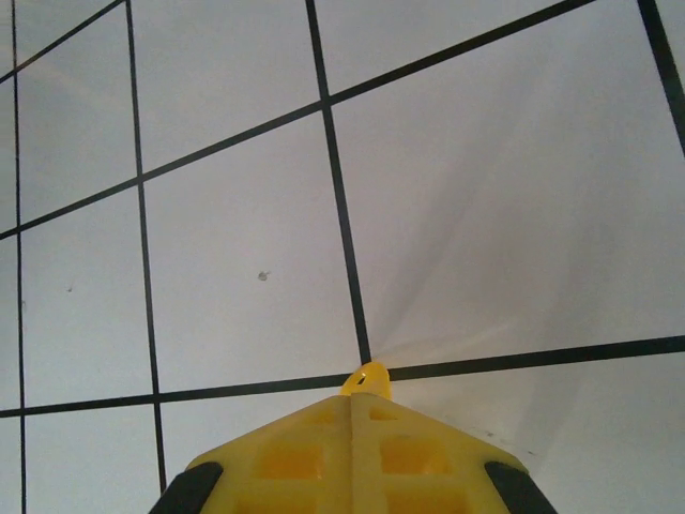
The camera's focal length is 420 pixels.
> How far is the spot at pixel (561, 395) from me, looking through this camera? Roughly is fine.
approximately 5 in
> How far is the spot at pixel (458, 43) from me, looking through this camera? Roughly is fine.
approximately 5 in
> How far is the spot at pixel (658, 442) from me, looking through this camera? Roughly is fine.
approximately 4 in
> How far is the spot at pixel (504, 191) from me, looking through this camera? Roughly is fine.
approximately 5 in
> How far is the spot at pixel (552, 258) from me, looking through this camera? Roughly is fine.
approximately 5 in
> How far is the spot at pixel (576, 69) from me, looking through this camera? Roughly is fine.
approximately 5 in
